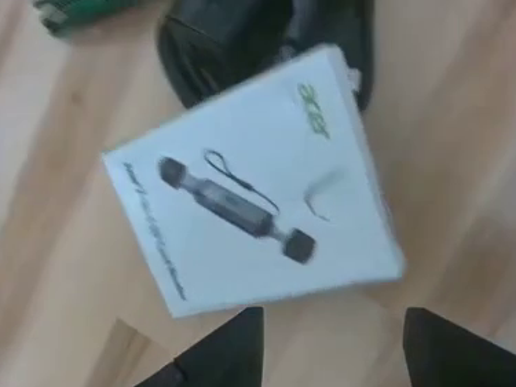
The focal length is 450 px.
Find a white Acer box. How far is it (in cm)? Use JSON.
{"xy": [246, 187], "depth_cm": 17.4}
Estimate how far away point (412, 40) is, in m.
0.20
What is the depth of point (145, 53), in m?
0.23
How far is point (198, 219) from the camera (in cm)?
18.9
